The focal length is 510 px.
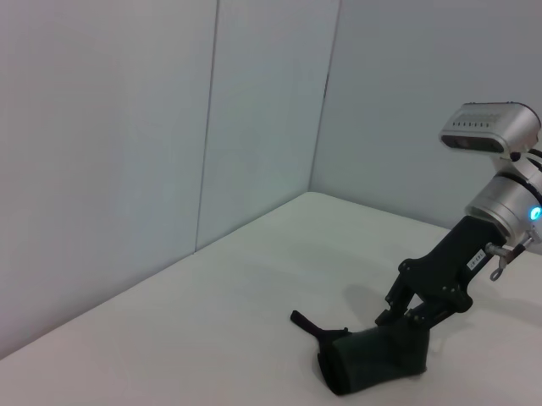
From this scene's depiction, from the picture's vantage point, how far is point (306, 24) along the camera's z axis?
0.807 metres

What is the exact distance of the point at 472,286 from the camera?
2.383 ft

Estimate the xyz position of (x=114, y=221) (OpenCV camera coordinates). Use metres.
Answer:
(-0.159, 0.017, 0.548)

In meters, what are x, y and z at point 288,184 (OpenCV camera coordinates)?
(0.041, -0.037, 0.930)

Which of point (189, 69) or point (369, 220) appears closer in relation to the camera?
point (189, 69)

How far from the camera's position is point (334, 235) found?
82.9cm

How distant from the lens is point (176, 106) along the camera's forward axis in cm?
57.8

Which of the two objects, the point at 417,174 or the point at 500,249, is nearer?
the point at 500,249

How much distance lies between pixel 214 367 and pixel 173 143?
0.254m

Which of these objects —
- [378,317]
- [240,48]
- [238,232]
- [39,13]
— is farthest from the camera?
[238,232]

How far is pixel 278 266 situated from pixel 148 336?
9.07 inches

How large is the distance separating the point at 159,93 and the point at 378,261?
40.3cm

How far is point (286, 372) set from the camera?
498 mm

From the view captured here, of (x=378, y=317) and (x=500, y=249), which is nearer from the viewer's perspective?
(x=500, y=249)

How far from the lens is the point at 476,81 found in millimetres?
837

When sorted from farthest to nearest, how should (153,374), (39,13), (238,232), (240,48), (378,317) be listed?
(238,232) → (240,48) → (378,317) → (153,374) → (39,13)

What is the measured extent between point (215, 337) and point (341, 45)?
607 millimetres

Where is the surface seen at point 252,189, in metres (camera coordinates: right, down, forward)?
(-0.020, -0.026, 0.804)

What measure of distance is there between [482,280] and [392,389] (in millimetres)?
323

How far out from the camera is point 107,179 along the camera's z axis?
0.519 metres

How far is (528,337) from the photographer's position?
622 mm

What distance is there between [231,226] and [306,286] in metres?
0.175

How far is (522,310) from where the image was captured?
2.227 feet
